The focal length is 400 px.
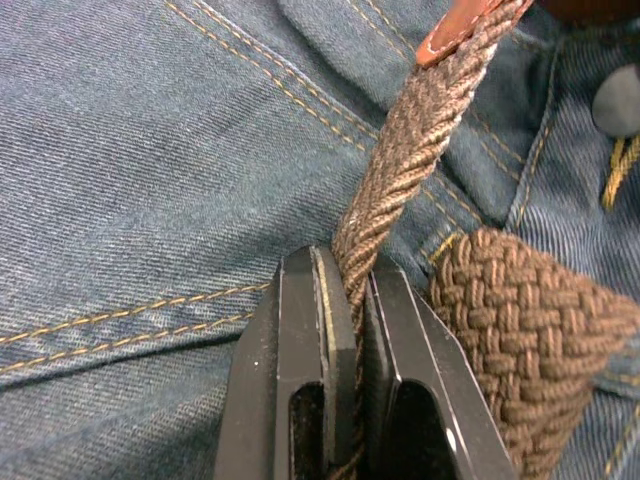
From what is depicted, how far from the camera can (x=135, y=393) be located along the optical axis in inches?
3.13

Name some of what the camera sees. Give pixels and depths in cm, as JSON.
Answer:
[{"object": "braided belt", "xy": [395, 180], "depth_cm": 6.9}]

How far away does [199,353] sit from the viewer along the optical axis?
0.086m

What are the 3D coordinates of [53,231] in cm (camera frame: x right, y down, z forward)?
(-6.2, -0.2, 9.1)

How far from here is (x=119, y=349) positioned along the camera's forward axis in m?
0.082

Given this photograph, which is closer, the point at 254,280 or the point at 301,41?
the point at 254,280

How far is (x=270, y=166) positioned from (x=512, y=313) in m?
0.067

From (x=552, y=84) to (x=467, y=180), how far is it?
0.039 m

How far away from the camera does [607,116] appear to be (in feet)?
0.327

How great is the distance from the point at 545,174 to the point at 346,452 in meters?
0.085

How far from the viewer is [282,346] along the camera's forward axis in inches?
2.36

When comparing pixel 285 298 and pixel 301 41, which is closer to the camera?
pixel 285 298

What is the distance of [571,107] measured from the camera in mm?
105

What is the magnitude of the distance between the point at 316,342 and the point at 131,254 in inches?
2.10

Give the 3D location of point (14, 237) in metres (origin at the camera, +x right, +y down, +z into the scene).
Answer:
(-0.069, 0.000, 0.089)

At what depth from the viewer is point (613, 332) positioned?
0.071 meters

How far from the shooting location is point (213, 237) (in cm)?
9.4

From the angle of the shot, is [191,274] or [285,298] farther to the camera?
[191,274]
